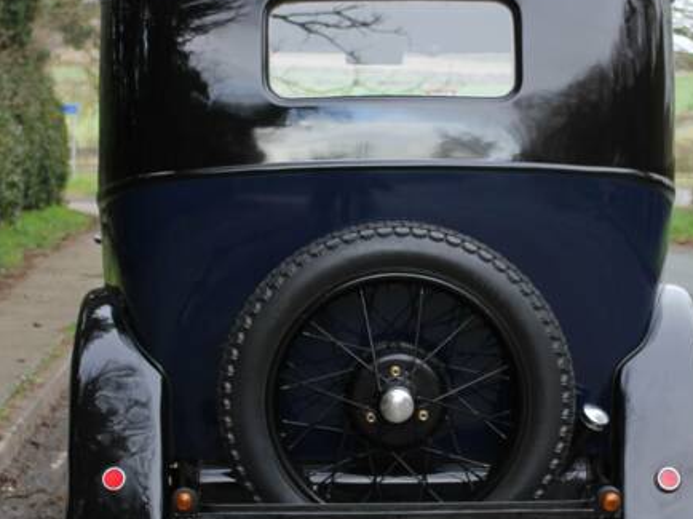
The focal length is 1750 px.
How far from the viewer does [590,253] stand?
5350mm

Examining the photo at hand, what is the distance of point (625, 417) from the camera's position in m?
5.18

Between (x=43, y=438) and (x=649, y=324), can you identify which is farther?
(x=43, y=438)

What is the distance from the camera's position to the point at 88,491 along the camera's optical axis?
5.10m

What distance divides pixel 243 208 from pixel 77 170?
6697cm

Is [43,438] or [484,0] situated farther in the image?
[43,438]

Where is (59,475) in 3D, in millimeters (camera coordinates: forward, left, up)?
(8770, 1426, -1074)

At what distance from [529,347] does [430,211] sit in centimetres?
56

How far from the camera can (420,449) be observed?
5.26 m

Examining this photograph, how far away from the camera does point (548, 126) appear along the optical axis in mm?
5413

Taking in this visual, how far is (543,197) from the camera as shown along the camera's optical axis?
5339 millimetres

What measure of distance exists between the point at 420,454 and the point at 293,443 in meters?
0.39

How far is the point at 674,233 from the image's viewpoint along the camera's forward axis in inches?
1240

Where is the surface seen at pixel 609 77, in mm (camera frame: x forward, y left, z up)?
(5495, -825, 572)

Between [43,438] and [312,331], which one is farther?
[43,438]

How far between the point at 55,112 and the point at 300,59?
27930 millimetres

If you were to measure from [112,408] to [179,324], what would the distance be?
0.34 m

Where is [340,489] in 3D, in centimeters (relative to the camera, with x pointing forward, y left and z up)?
(526, 2, -69)

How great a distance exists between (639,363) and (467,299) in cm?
65

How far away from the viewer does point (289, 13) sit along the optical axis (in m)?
5.56

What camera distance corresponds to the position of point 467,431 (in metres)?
5.32
